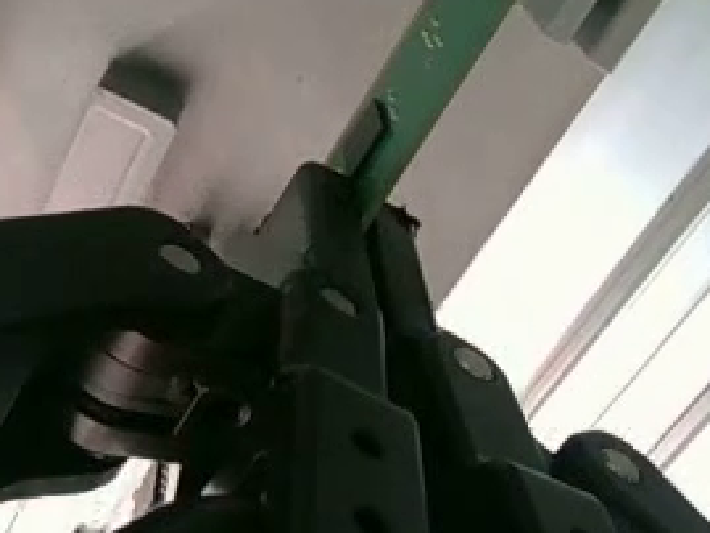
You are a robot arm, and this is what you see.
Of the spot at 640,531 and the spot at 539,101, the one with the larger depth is the spot at 539,101.
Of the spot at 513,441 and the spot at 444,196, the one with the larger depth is the spot at 444,196.
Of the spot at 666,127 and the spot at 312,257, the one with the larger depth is the spot at 666,127.
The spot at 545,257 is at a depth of 25 cm.
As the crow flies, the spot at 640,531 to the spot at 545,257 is 13 cm.
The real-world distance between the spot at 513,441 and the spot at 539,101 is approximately 12 cm.
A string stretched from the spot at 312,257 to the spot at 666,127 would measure 13 cm.
